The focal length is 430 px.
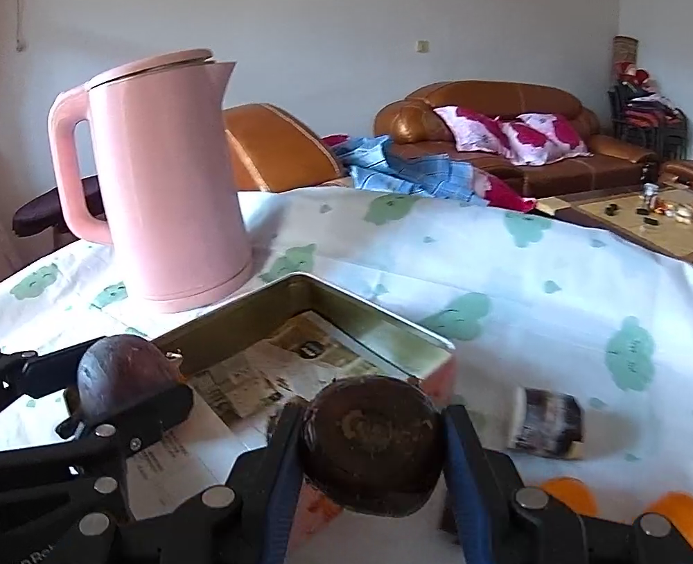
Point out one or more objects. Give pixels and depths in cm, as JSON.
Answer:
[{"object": "tabletop", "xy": [574, 300], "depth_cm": 31.2}, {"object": "dark brown fruit", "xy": [373, 442], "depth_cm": 10.1}]

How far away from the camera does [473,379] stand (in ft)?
0.911

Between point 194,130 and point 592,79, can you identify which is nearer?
point 194,130

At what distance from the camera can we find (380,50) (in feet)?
8.187

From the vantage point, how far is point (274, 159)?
1.282m

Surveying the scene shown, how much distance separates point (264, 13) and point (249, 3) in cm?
11.3

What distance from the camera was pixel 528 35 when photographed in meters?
2.853

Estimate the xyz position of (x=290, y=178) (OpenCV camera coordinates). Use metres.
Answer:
(-0.172, -0.313, 1.256)

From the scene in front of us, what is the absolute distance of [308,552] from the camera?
6.87 inches

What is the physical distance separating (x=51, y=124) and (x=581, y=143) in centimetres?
320.4

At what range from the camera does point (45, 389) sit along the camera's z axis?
0.158m

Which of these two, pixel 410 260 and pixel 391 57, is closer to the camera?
pixel 410 260

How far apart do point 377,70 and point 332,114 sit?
437mm

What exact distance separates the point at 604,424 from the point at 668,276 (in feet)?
0.500

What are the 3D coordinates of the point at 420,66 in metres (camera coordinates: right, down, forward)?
(0.489, -1.499, 2.644)

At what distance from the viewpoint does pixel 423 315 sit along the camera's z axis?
1.151 ft

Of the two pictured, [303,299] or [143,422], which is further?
[303,299]

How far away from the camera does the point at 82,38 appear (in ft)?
5.645
